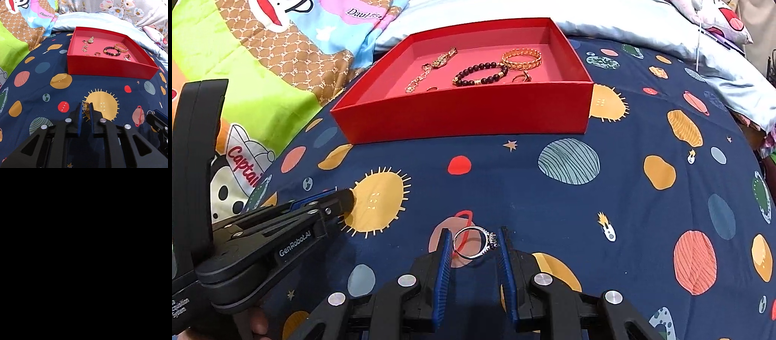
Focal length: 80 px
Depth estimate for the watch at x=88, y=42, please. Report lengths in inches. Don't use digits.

Ten inches.

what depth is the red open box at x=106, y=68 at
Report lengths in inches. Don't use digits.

Six inches.

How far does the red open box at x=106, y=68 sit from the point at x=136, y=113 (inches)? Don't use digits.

Four inches.

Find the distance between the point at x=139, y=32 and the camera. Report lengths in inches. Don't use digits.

Twenty-six inches.

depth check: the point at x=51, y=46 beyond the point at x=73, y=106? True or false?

True.

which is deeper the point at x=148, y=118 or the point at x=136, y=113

The point at x=136, y=113.

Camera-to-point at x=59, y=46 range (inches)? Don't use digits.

Ten inches.

